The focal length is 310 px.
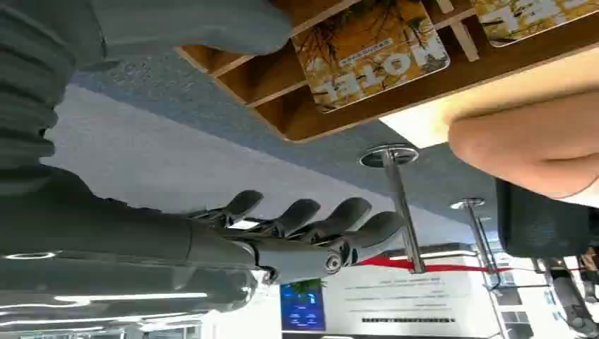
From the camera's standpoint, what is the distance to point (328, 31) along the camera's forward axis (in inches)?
5.40

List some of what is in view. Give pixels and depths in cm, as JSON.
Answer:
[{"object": "card", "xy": [371, 49], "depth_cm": 12.8}]

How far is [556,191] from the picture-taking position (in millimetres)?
389

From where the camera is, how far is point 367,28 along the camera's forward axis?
131 mm

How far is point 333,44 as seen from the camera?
0.442 feet
